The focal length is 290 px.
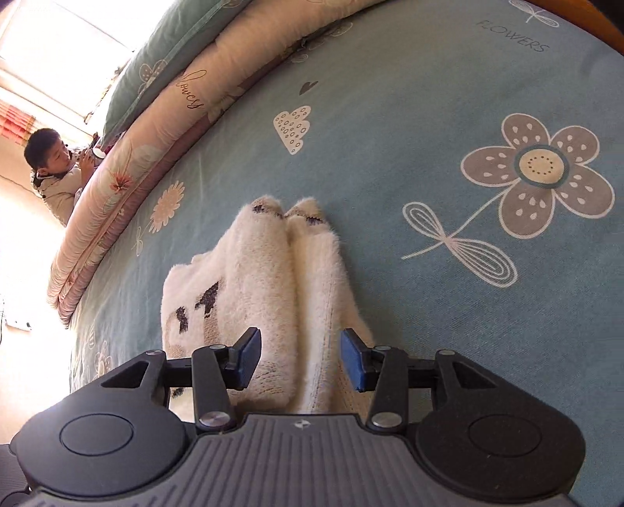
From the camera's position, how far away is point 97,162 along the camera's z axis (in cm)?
91.1

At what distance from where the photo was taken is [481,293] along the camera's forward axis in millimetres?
197

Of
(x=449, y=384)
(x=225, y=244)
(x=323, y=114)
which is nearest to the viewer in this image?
(x=449, y=384)

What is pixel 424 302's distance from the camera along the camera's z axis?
0.734ft

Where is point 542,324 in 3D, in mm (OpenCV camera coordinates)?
(177, 43, 156)

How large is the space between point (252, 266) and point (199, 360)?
16.0 centimetres

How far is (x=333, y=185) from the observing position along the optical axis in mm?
330

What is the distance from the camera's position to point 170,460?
42mm

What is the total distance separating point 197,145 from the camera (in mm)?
674

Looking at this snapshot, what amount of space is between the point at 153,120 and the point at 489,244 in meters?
0.744

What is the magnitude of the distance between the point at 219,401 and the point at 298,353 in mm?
128

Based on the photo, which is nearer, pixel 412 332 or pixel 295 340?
pixel 295 340

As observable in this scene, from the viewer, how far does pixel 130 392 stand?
0.061 metres

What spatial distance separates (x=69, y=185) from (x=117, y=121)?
1.882 feet

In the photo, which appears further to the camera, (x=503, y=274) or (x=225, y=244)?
(x=225, y=244)

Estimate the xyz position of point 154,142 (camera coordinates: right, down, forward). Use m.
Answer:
(-0.376, -0.316, 0.626)

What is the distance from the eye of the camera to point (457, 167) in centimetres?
24.4

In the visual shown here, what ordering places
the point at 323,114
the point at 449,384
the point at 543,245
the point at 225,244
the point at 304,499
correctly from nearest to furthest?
the point at 304,499, the point at 449,384, the point at 543,245, the point at 225,244, the point at 323,114

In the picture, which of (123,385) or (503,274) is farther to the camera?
(503,274)

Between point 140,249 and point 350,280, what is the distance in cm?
59.7

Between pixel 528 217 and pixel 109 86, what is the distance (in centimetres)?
263.9

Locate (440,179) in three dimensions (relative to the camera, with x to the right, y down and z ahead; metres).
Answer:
(0.135, -0.085, 0.251)

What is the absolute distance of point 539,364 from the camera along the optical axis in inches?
5.80
